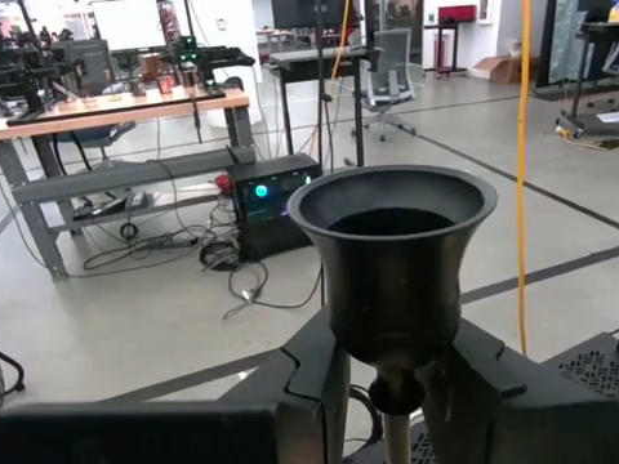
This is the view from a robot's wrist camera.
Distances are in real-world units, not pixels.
> Let me check the distance from the spot at (284, 112) to the spot at (225, 159).
0.648 m
> is the camera less than 0.12 m away from the spot at (445, 366)
(yes/no)
Yes
> Work out how far the spot at (34, 72) is from the camera's viewpoint.
2.223 m
> camera to the spot at (361, 218) distance pls
0.089 m
> i need the depth for the spot at (589, 361)
0.755 m
> the depth at the spot at (284, 112)?
2.705 m
> Which is at less depth: the spot at (225, 159) or the spot at (360, 261)?
The spot at (360, 261)
> what's the real distance the spot at (589, 361) to the spot at (445, 366)
0.878 m
